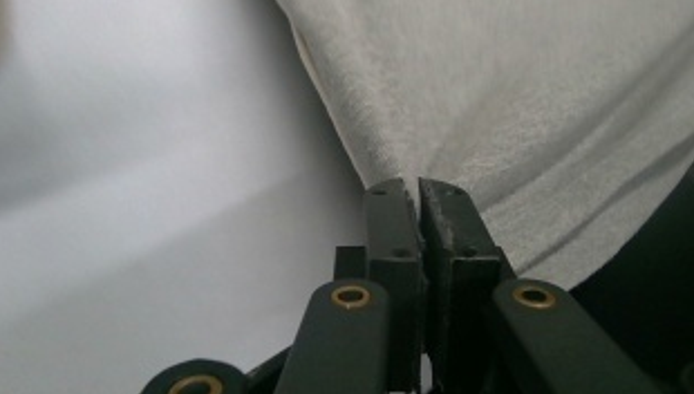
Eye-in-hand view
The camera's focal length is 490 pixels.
Input: is the point at [27, 45] behind the point at [48, 323] depth-wise
True or false?
Output: True
Input: Given the point at [110, 229] and the point at [81, 50], return the one closer to the camera.
Output: The point at [110, 229]
Input: Which one is more in the foreground, the point at [238, 236] or the point at [451, 336]?
Output: The point at [451, 336]
